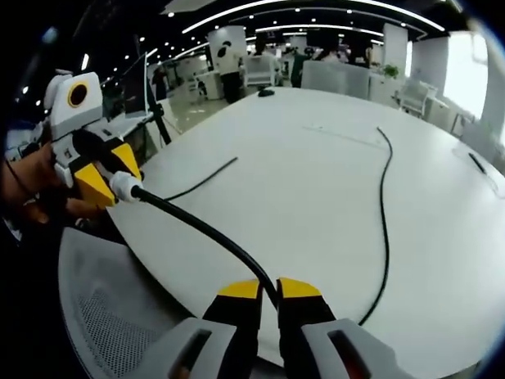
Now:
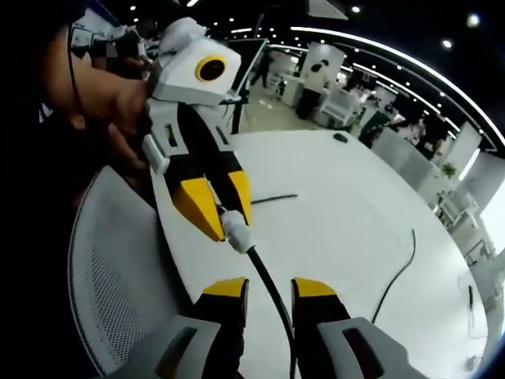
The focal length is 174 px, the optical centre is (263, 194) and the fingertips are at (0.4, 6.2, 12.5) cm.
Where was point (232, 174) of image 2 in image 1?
[114, 150]
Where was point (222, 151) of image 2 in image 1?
[106, 140]
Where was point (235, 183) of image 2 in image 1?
[118, 154]
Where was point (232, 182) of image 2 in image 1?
[115, 154]
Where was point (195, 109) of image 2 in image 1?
[84, 128]
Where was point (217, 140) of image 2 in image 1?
[101, 136]
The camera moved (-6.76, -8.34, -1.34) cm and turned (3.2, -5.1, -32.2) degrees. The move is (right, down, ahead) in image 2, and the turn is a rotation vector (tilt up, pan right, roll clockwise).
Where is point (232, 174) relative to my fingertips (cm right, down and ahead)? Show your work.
In image 1: (114, 150)
Lens distortion: too large to triangulate
Depth by eye ~ 13.9 cm
Right of the camera = (x - centre x) * depth / focal length = (232 - 263) * 13.9 / 174 = -2.5 cm
Down from the camera = (y - centre y) * depth / focal length = (174 - 194) * 13.9 / 174 = -1.6 cm
Offset = (right, down, depth) - fingertips = (-2.5, -1.6, 13.9) - (0.4, 6.2, 12.5) = (-2.9, -7.8, 1.4) cm
Between the fingers? no
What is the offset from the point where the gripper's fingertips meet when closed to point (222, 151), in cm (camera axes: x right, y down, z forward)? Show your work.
In image 1: (106, 140)
Lens distortion: too large to triangulate
Depth by eye ~ 14.2 cm
Right of the camera ~ -3.5 cm
Down from the camera ~ -3.8 cm
Offset = (right, down, depth) - fingertips = (-3.5, -3.8, 14.2) - (0.4, 6.2, 12.5) = (-3.9, -10.0, 1.7) cm
Between the fingers? no
